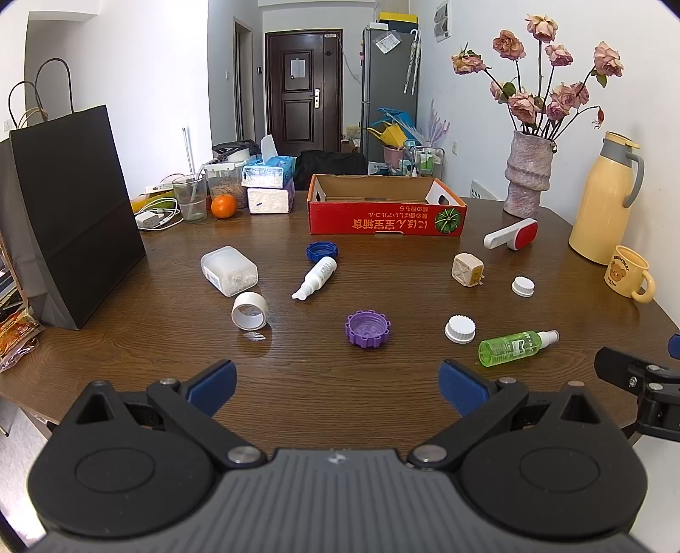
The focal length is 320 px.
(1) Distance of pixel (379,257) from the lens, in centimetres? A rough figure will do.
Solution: ~57cm
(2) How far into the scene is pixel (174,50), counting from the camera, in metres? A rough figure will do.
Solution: ~2.06m
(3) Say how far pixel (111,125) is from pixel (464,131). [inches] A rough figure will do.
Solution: ~131in
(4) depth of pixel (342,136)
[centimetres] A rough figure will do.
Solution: ~460cm
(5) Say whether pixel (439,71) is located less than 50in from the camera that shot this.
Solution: No
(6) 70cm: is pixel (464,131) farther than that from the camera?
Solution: Yes
